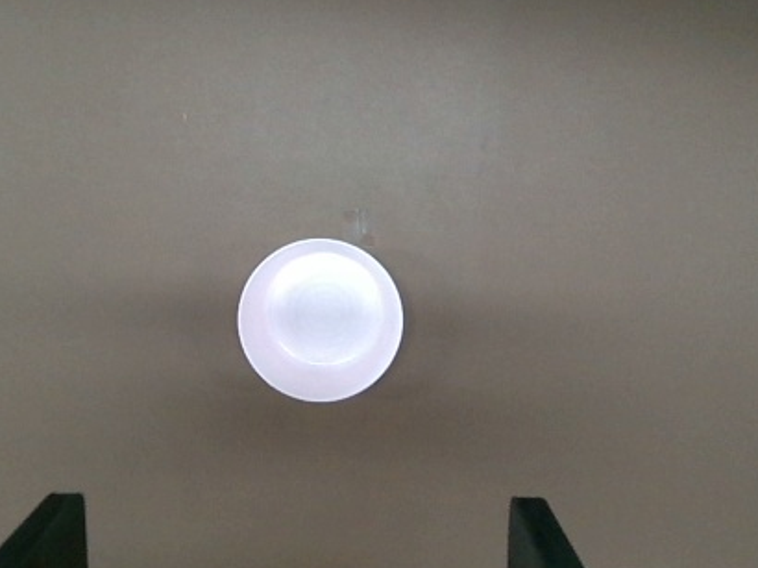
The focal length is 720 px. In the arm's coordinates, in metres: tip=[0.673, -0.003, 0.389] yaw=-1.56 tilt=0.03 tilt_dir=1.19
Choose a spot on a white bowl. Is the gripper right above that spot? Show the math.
White bowl: at (322, 304)
Going straight down, the gripper lands at: (346, 279)
Gap right in the image ≈ -0.019 m
Gap up in the image ≈ -0.019 m
Image right, in the arm's axes = (cos(yaw), sin(yaw)) = (cos(-1.56), sin(-1.56)) = (0.011, -1.000)
Image up, in the arm's axes = (-sin(yaw), cos(yaw)) = (1.000, 0.011)
Move = gap right × image right + gap up × image up = -0.019 × (0.011, -1.000) + (-0.019) × (1.000, 0.011) = (-0.019, 0.019) m
New position = tip + move = (0.673, -0.003) + (-0.019, 0.019) = (0.654, 0.016) m
Distance to move = √((-0.019)² + 0.019²) = 0.027 m
Lined up (within 0.02 m)? 0.027 ≥ 0.02, so no
